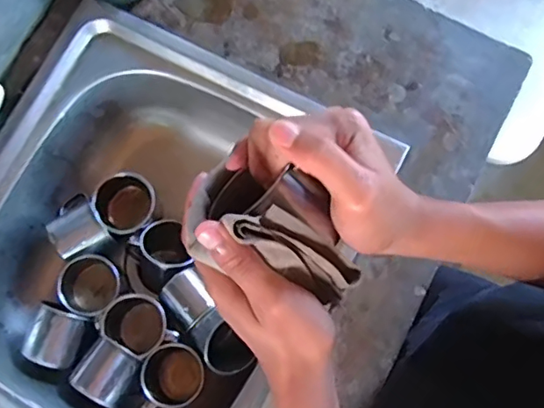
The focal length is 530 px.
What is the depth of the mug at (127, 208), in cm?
65.5
